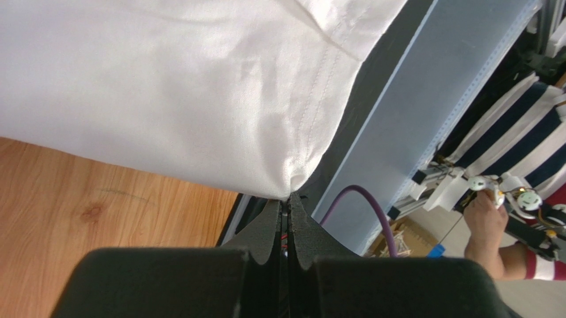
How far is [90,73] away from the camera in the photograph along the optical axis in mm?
115

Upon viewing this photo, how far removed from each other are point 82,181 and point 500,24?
60.9 centimetres

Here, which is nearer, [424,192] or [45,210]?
[45,210]

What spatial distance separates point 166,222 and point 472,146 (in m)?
0.944

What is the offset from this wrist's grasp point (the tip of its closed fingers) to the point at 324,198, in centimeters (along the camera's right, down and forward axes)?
(5.1, 3.0, 23.8)

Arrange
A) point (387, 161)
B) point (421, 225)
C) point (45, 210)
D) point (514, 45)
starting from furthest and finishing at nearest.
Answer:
1. point (421, 225)
2. point (514, 45)
3. point (387, 161)
4. point (45, 210)

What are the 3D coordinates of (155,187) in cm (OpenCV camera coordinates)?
(-8.9, 1.8, 19.4)

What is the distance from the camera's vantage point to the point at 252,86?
13.4 cm

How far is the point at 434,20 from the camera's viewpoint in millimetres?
309

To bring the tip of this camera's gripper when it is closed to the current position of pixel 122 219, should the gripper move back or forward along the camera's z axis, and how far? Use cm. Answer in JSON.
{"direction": "forward", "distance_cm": 4.1}

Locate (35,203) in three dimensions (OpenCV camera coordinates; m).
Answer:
(-0.131, 0.022, 0.147)

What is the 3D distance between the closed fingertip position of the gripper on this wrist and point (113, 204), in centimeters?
11.3

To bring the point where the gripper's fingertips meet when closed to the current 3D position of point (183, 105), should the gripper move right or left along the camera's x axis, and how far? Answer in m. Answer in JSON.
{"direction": "left", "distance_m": 0.045}

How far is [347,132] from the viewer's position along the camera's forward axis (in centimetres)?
32.4

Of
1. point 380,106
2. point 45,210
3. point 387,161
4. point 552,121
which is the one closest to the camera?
point 45,210

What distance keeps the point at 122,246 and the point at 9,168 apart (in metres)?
0.096

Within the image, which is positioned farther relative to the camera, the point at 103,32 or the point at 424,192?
the point at 424,192

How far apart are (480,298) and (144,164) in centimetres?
13.1

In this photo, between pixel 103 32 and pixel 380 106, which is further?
pixel 380 106

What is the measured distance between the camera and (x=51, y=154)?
0.139 metres

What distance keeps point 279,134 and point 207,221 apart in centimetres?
15.3

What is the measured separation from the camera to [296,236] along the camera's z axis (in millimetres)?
88

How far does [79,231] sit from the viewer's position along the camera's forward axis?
173mm

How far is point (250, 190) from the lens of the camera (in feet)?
0.430

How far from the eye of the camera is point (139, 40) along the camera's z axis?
118 millimetres

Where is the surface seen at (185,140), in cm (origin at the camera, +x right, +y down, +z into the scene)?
(-4.5, -0.9, 12.7)

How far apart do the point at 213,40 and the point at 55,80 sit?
0.064 meters
